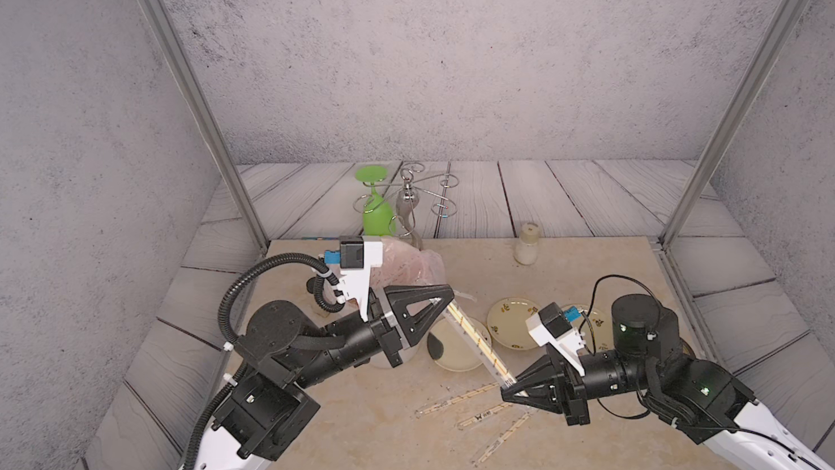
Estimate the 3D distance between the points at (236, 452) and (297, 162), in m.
0.812
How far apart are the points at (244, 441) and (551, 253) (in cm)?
94.6
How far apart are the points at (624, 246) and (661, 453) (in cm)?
58.3
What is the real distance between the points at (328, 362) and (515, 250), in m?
0.797
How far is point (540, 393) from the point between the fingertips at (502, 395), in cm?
5.5
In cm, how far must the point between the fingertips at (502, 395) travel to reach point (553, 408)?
6.8
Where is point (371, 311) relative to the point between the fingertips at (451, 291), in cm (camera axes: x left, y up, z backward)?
8.8, -2.0, 4.8
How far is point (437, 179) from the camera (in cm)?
97.5
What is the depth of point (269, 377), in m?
0.420
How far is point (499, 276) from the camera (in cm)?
116.2
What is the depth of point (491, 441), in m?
0.866
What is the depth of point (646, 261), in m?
1.192
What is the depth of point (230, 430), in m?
0.442
